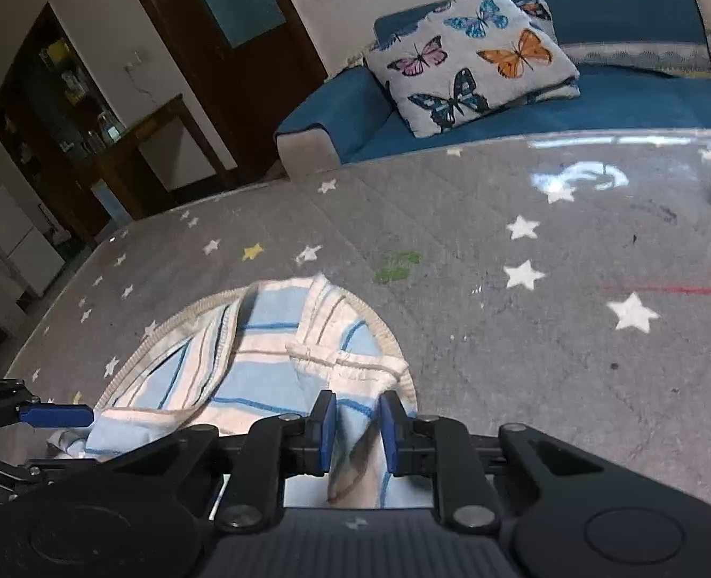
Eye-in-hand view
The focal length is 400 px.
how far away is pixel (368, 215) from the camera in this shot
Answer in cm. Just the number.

32.9

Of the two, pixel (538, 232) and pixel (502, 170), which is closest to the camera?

pixel (538, 232)

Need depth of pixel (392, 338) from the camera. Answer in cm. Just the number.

22.2

